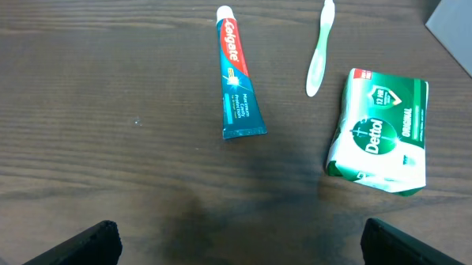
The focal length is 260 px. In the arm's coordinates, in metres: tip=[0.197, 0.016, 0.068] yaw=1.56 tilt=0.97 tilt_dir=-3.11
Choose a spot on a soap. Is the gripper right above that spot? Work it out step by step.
Soap: at (377, 152)
Where the gripper would land: (240, 255)
Gap right in the picture ≈ 0.087 m
Gap up in the picture ≈ 0.057 m
Picture right, in the arm's axes = (cos(yaw), sin(yaw)) = (cos(1.56), sin(1.56)) = (0.011, 1.000)
Picture up, in the arm's axes = (-sin(yaw), cos(yaw)) = (-1.000, 0.011)
Move = gap right × picture right + gap up × picture up = 0.087 × (0.011, 1.000) + 0.057 × (-1.000, 0.011) = (-0.056, 0.088) m
Goal = tip + move = (0.197, 0.016) + (-0.056, 0.088) = (0.141, 0.104) m
Length of the move = √((-0.056)² + 0.088²) = 0.104 m
Lined up (within 0.02 m)? 0.104 ≥ 0.02, so no
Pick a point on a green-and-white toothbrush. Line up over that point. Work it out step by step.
Green-and-white toothbrush: at (317, 66)
Where the gripper would land: (240, 255)
Gap right in the picture ≈ 0.069 m
Gap up in the picture ≈ 0.154 m
Picture right, in the arm's axes = (cos(yaw), sin(yaw)) = (cos(1.56), sin(1.56)) = (0.011, 1.000)
Picture up, in the arm's axes = (-sin(yaw), cos(yaw)) = (-1.000, 0.011)
Move = gap right × picture right + gap up × picture up = 0.069 × (0.011, 1.000) + 0.154 × (-1.000, 0.011) = (-0.153, 0.071) m
Goal = tip + move = (0.197, 0.016) + (-0.153, 0.071) = (0.044, 0.087) m
Length of the move = √((-0.153)² + 0.071²) = 0.169 m
Lined up already (within 0.02 m)? 0.169 ≥ 0.02, so no
